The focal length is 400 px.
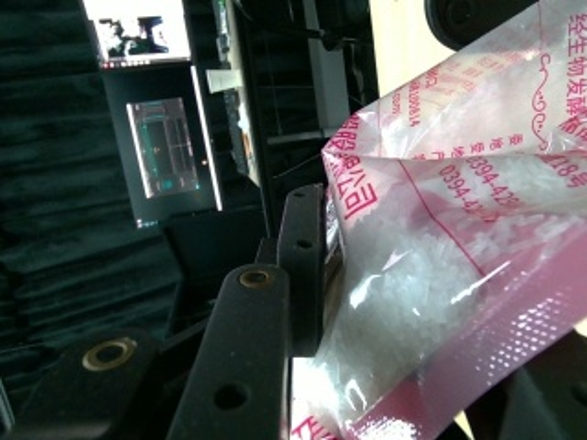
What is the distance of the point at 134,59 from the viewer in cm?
155.0

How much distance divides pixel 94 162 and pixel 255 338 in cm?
210.7

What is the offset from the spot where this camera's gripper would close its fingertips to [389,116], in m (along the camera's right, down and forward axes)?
(0.007, -0.032, 0.002)

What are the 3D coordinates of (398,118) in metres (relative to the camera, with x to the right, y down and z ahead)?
(0.030, -0.029, 0.110)

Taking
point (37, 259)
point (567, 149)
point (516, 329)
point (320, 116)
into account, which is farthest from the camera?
point (37, 259)

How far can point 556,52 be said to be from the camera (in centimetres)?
10.3

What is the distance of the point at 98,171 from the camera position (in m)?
1.95

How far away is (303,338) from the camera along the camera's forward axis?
86 millimetres

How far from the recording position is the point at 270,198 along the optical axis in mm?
1200

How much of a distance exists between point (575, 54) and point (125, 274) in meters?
2.17

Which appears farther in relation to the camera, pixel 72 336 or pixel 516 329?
pixel 72 336

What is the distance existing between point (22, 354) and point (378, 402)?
2491 millimetres

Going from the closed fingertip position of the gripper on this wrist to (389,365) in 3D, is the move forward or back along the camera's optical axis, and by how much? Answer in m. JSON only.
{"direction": "back", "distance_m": 0.036}

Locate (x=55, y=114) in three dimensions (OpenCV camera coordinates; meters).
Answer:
(-1.061, -0.475, 1.886)

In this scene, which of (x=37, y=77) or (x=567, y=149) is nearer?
(x=567, y=149)

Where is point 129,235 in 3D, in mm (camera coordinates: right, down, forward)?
(-791, 76, 2016)

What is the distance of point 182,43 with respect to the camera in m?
1.55

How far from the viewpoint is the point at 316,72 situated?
159.3 cm

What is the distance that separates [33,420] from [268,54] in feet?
6.22

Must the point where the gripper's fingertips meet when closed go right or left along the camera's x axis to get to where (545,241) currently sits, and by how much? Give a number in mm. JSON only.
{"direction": "right", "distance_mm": 21}

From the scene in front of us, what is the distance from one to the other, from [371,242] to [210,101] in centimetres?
165.7

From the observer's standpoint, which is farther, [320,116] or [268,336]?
[320,116]

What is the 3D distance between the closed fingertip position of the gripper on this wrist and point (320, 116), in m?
1.60

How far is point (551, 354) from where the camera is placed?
58mm

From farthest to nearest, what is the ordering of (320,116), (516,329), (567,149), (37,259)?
(37,259), (320,116), (567,149), (516,329)

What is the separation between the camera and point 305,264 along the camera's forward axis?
0.09 m
